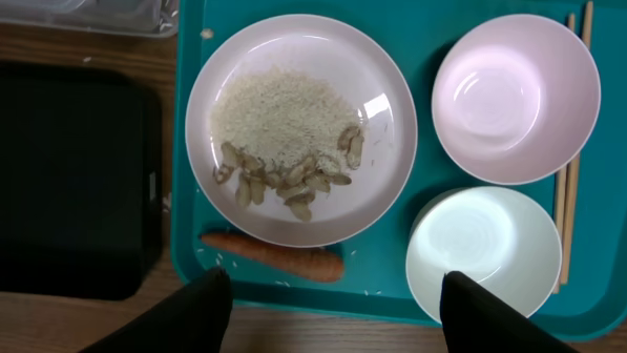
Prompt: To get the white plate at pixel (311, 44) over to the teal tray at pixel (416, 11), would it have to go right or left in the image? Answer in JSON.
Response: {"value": "right"}

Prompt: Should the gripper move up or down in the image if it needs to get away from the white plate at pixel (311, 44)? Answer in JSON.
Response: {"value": "down"}

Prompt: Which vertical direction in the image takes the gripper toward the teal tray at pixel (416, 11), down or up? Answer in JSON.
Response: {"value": "up"}

